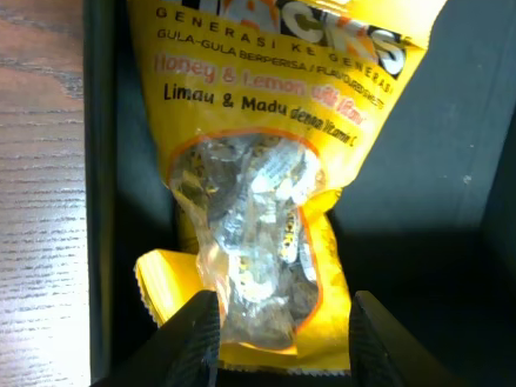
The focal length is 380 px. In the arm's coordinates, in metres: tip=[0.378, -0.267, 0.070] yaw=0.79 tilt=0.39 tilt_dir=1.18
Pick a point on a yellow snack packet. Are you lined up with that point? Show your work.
Yellow snack packet: pixel (280, 53)
Going straight down, the gripper lands at: (240, 245)
Offset right in the image ≈ 0.017 m
Offset up in the image ≈ 0.061 m
Image right, in the arm's axes = (cos(yaw), sin(yaw)) = (cos(0.79), sin(0.79)) = (0.704, 0.710)
Image up, in the arm's axes = (-sin(yaw), cos(yaw)) = (-0.710, 0.704)
Move = offset right * image right + offset up * image up = 0.017 * (0.704, 0.710) + 0.061 * (-0.710, 0.704) = (-0.031, 0.055) m
New position = tip + move = (0.378, -0.267) + (-0.031, 0.055) = (0.347, -0.212) m
Length of the move = sqrt((-0.031)^2 + 0.055^2) = 0.063 m
Lined up (within 0.02 m)? 0.063 >= 0.02, so no
